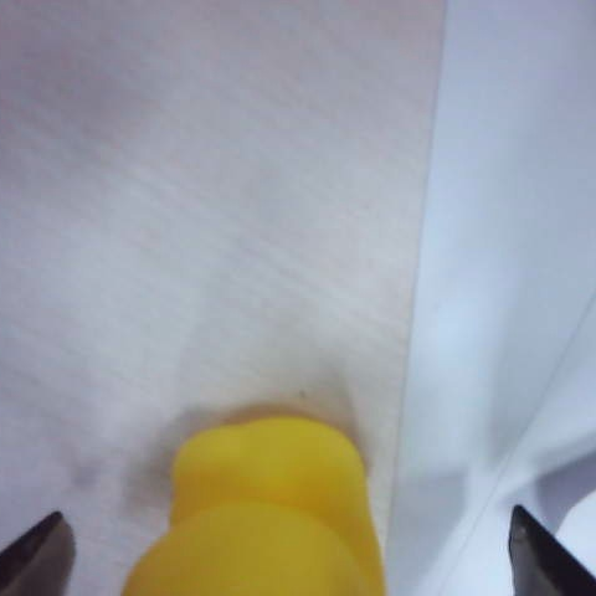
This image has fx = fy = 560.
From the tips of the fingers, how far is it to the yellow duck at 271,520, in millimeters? 15 mm
